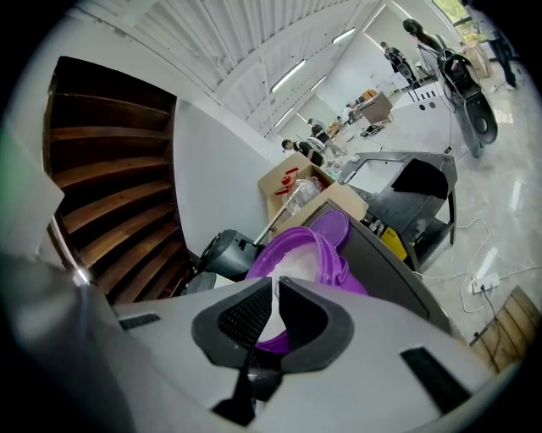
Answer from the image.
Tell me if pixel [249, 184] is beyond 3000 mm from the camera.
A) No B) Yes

A

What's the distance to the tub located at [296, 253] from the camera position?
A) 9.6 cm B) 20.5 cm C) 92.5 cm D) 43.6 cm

B

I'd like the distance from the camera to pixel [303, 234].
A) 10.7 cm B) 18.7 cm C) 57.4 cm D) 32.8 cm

B

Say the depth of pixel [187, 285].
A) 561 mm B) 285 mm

A

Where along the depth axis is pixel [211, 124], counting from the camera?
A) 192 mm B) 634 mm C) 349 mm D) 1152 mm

D

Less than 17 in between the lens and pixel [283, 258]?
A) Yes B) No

A

